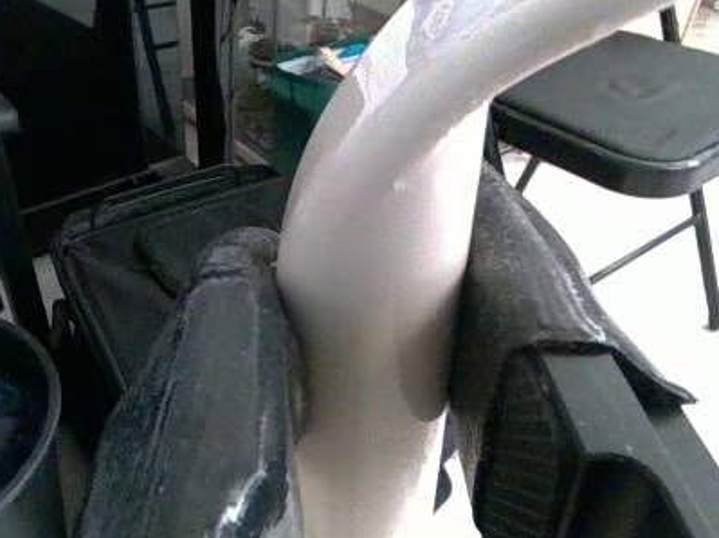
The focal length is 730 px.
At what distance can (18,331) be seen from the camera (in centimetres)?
65.1

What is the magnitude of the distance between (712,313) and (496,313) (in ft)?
3.910

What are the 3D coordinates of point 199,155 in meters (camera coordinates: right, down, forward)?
(-0.233, -0.166, 1.037)

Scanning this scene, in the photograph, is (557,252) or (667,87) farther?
(667,87)

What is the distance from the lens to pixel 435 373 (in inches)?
3.26

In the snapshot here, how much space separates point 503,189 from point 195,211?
852mm

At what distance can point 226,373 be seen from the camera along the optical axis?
62mm

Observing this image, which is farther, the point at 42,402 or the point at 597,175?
the point at 597,175

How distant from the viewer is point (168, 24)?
3.484 feet

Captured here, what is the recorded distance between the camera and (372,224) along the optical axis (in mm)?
67

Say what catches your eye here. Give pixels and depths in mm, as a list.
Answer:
- dustpan handle (384,364): 78 mm

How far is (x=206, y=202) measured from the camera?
3.026 feet

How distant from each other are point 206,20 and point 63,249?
0.336 metres

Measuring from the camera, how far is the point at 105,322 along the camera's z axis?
743 millimetres

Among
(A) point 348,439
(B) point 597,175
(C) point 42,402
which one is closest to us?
(A) point 348,439

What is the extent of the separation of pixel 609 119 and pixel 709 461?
838 millimetres

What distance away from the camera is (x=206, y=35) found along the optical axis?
35.67 inches

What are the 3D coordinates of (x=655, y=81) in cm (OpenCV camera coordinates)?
(36.3, -23.2, 92.5)
